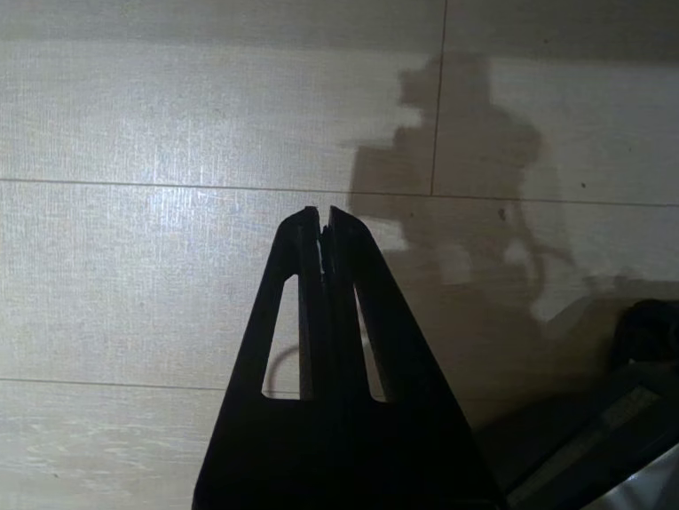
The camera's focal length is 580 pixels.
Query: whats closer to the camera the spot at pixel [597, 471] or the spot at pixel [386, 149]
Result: spot at pixel [597, 471]
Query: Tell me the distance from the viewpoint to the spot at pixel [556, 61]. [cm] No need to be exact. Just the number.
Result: 53
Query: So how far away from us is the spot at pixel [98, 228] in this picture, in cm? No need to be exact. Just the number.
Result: 52
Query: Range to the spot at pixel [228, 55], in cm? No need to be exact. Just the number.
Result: 50
